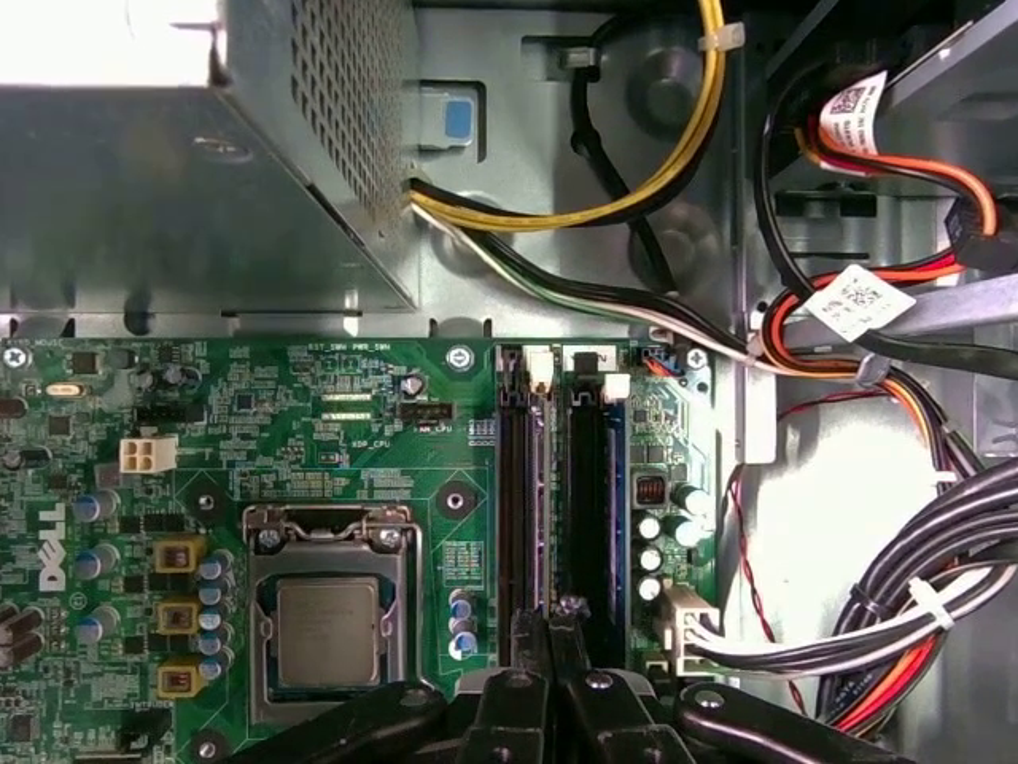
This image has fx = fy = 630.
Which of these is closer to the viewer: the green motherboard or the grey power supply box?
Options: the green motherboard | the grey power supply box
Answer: the grey power supply box
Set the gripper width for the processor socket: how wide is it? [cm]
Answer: 3 centimeters
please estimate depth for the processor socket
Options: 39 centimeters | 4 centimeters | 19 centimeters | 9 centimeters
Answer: 19 centimeters
